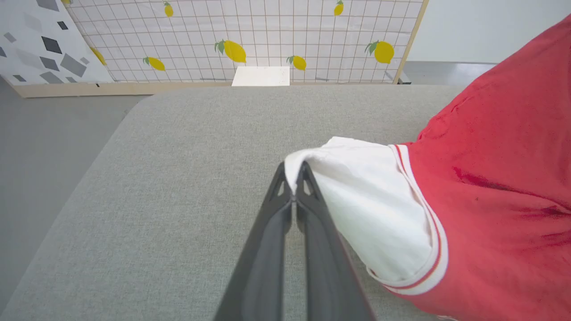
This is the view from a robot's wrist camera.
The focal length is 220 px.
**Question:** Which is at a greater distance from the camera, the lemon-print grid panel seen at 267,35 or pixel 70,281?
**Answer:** the lemon-print grid panel seen at 267,35

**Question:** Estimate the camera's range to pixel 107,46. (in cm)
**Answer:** approximately 86.0 cm

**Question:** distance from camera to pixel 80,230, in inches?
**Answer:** approximately 10.2 in

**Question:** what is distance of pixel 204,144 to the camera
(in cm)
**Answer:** approximately 33.1 cm

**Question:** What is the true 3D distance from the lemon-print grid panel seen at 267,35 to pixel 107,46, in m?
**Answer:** approximately 0.658 m

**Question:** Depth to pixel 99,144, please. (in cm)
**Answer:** approximately 87.4 cm

